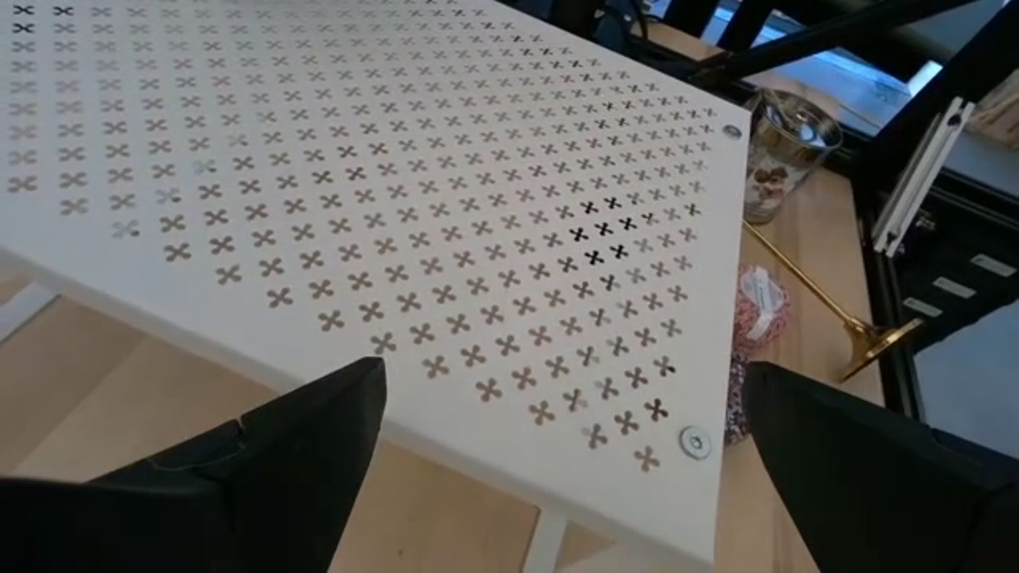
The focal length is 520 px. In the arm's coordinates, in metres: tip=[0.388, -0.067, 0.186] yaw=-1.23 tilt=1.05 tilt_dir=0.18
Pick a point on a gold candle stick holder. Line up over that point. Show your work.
Gold candle stick holder: at (871, 339)
Spot straight below the gripper: (511, 450)
Error right in the picture ≈ 0.290 m
Error up in the picture ≈ 0.149 m
Picture right, in the arm's axes = (cos(yaw), sin(yaw)) = (cos(-1.23), sin(-1.23)) = (0.334, -0.942)
Picture up, in the arm's axes = (-sin(yaw), cos(yaw)) = (0.942, 0.334)
Move = error right × picture right + error up × picture up = 0.290 × (0.334, -0.942) + 0.149 × (0.942, 0.334) = (0.237, -0.223) m
New position = tip + move = (0.388, -0.067) + (0.237, -0.223) = (0.625, -0.290) m
Distance to move = √(0.237² + (-0.223)²) = 0.325 m
Lined up before the move (within 0.02 m)? 0.325 ≥ 0.02, so no
